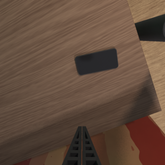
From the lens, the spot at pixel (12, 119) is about 51.1 cm away.
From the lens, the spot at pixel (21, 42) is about 40.1 cm away.
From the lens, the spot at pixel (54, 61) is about 42.0 cm away.
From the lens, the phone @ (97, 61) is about 40.8 cm away.
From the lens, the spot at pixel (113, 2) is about 35.5 cm away.
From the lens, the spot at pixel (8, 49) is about 41.0 cm away.
